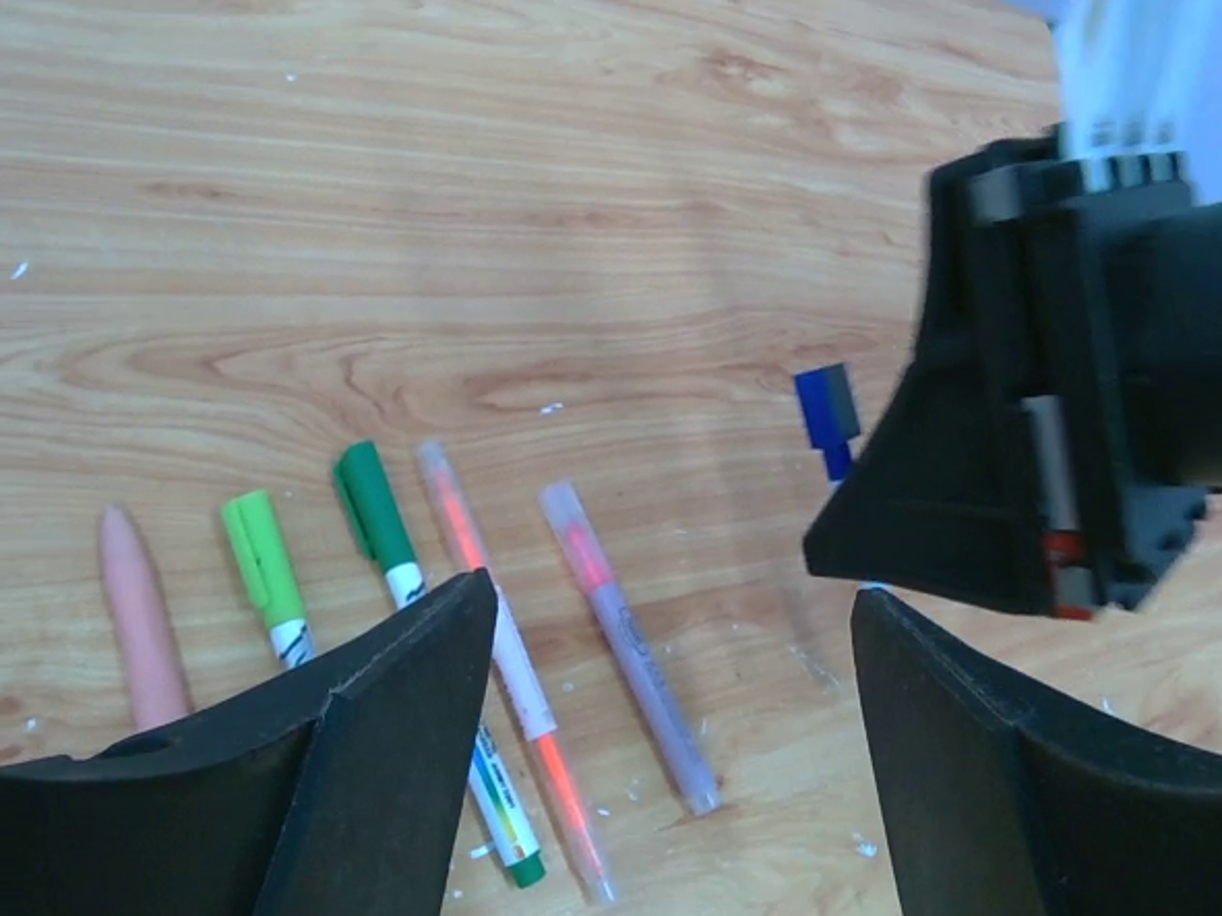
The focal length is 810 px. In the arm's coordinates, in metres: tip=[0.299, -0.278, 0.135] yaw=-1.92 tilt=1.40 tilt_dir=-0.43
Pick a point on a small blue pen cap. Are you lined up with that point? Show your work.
Small blue pen cap: at (823, 389)
Going straight down, the gripper lands at: (496, 735)
Offset right in the image ≈ 0.057 m
Offset up in the image ≈ 0.083 m
Image right, in the arm's axes = (cos(yaw), sin(yaw)) = (cos(-1.92), sin(-1.92)) = (-0.342, -0.940)
Image up, in the arm's axes = (-sin(yaw), cos(yaw)) = (0.940, -0.342)
Move = offset right × image right + offset up × image up = 0.057 × (-0.342, -0.940) + 0.083 × (0.940, -0.342) = (0.059, -0.082) m
Goal = tip + move = (0.299, -0.278) + (0.059, -0.082) = (0.358, -0.360) m
Length of the move = √(0.059² + (-0.082)²) = 0.101 m
Lined up (within 0.02 m)? 0.101 ≥ 0.02, so no
